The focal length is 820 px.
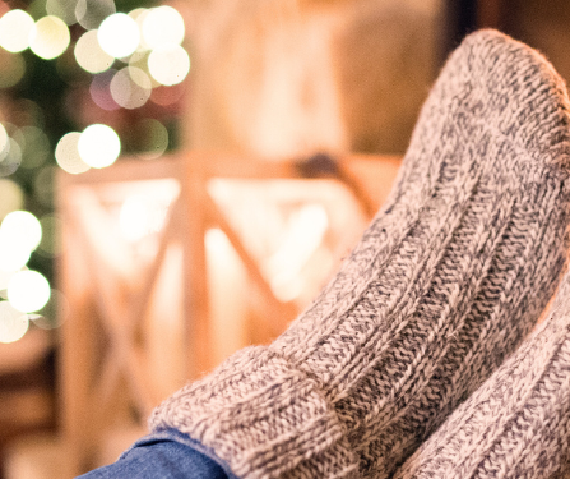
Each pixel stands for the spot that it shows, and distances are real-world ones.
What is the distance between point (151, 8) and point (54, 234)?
62 centimetres

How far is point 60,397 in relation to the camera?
5.39 feet

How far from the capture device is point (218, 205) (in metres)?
1.12

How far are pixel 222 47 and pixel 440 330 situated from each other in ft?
3.65

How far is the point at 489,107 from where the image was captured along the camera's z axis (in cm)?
71

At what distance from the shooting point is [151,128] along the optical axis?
2007 millimetres

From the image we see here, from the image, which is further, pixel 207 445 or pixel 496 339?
pixel 496 339

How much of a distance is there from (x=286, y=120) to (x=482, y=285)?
0.79 meters

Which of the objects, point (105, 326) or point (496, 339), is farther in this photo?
point (105, 326)

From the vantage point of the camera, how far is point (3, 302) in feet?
7.12

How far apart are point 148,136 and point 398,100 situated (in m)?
0.87

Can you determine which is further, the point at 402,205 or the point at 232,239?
the point at 232,239

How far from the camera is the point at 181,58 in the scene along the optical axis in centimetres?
191

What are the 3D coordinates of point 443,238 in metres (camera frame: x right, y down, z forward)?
(0.13, 0.00, 0.67)

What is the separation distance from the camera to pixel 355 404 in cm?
57

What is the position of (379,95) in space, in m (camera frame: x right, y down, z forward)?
(0.15, -0.22, 1.29)

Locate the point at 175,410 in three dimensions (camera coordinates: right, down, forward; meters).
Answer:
(-0.07, 0.11, 0.53)

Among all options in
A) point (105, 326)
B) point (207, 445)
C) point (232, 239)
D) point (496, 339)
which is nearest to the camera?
point (207, 445)

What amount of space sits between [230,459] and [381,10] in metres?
0.96

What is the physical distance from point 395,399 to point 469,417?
57mm

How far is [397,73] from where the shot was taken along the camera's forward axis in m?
1.30

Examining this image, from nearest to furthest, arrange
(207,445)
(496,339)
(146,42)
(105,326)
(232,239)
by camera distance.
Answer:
1. (207,445)
2. (496,339)
3. (232,239)
4. (105,326)
5. (146,42)

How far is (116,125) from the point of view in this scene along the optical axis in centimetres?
200
